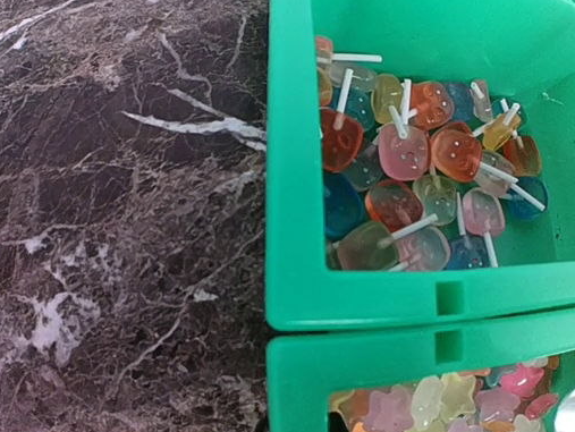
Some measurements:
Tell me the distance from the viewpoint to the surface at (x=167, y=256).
Around 14.5cm.
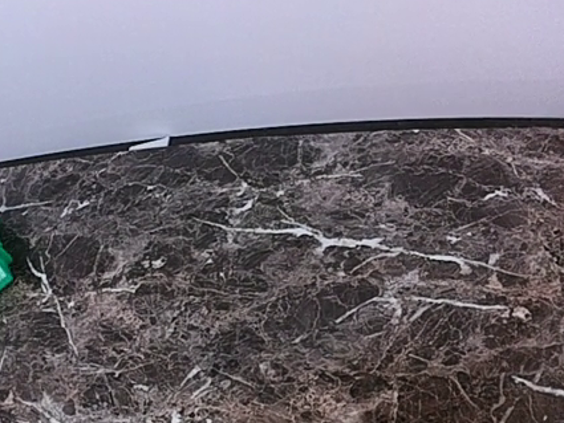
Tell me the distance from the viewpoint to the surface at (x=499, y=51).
Around 42.1cm.
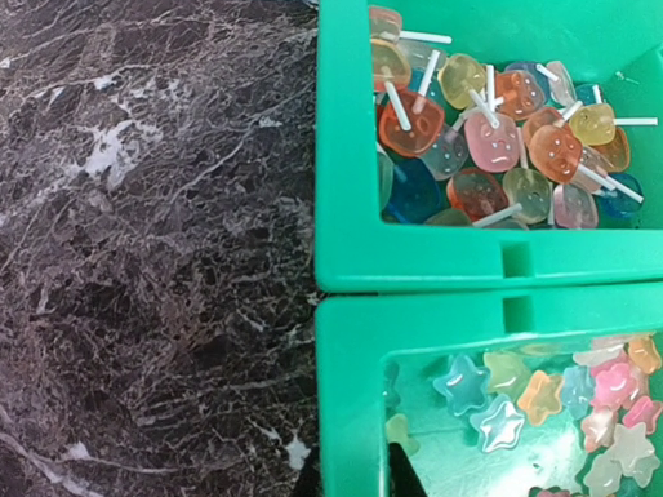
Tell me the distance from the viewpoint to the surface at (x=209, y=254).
Around 15.1cm.
